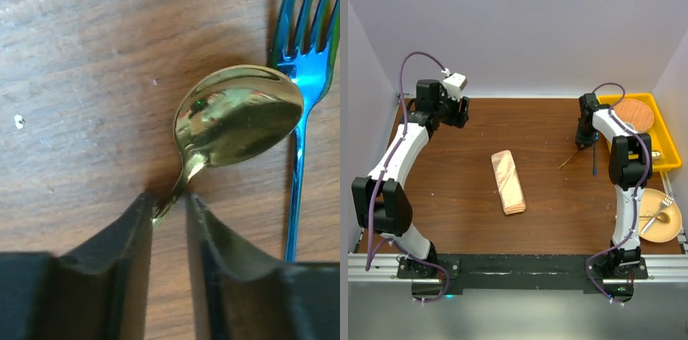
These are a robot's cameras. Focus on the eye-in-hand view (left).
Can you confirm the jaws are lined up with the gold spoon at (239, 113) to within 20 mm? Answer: no
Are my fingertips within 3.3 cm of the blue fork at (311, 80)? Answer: no
